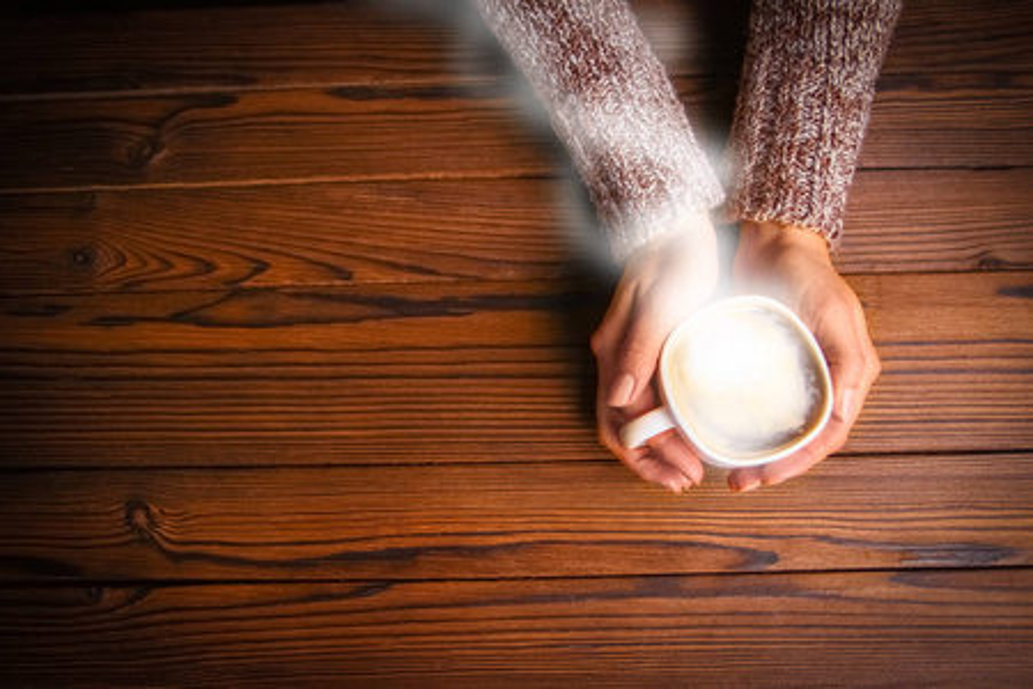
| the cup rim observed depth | 48.5 cm |
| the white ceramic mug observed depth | 49.9 cm |
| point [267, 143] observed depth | 70.4 cm |
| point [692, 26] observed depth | 70.7 cm |
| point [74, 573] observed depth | 64.7 cm |
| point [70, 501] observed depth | 65.5 cm |
